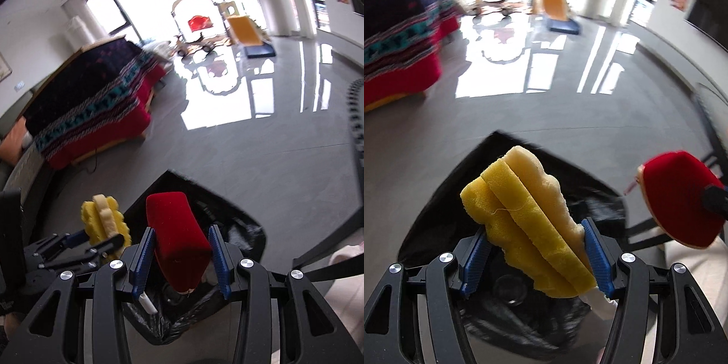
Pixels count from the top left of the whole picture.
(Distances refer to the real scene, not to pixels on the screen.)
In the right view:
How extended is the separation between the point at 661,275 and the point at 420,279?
0.109 m

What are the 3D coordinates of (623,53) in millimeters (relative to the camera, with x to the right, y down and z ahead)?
(856, -1392, 1523)

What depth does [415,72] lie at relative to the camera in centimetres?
50.3

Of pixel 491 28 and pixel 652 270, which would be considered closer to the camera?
pixel 652 270

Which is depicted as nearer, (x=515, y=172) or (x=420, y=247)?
(x=515, y=172)

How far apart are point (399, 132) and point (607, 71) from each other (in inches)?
52.50

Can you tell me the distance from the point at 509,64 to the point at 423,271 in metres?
1.154

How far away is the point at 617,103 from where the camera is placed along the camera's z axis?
35.77 inches

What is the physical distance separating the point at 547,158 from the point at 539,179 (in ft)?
0.892

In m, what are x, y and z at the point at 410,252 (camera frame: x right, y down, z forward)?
(-0.229, 0.122, 0.236)

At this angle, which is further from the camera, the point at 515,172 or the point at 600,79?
the point at 600,79

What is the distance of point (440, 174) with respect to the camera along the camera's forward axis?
53.4 centimetres

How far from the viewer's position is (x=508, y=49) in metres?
1.048

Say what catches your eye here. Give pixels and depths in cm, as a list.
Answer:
- open black trash bag (442,217): 30.0 cm
- yellow sponge brush (520,211): 9.5 cm

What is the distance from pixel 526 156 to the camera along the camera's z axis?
0.103m

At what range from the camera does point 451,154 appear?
1.889ft

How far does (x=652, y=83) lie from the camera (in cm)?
123.3

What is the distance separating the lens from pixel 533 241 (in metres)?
0.096
